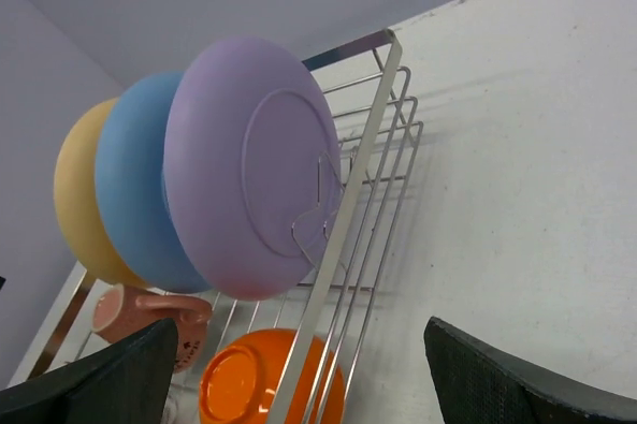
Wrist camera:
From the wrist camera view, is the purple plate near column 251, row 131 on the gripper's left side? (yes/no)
Yes.
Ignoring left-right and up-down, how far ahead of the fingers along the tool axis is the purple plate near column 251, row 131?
Around 15.6 centimeters forward.
